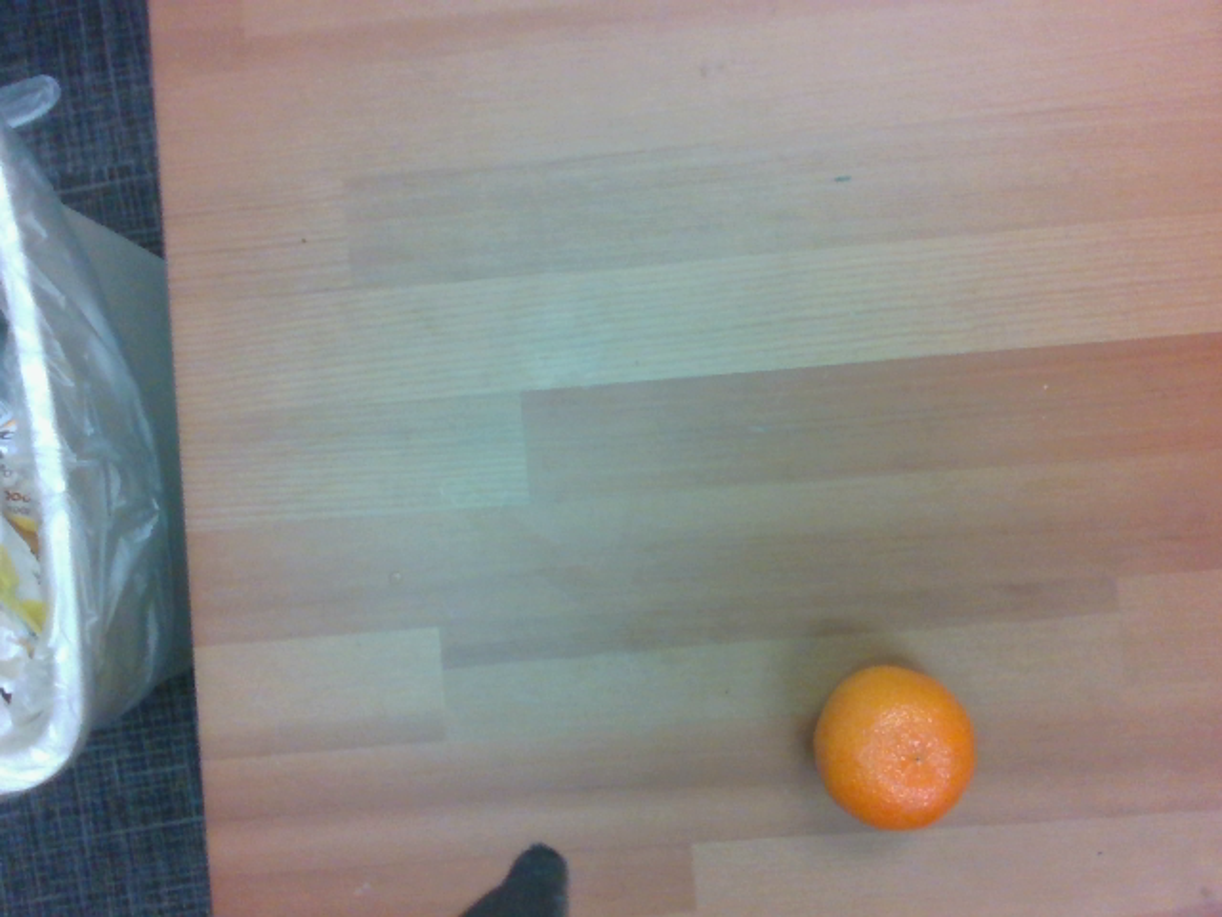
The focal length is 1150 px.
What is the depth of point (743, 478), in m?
0.38
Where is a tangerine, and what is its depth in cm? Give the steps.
Pixel: (896, 747)
Edges: (854, 816), (935, 680)
Span in the image = √((935 - 854)² + (816 - 680)²) = 158 px
Physical span ≈ 4.8 cm
Distance = focal length · physical span / span in the image = 1150 · 4.8 / 158 = 34.9 cm
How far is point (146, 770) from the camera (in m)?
1.04
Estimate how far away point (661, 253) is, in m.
0.38
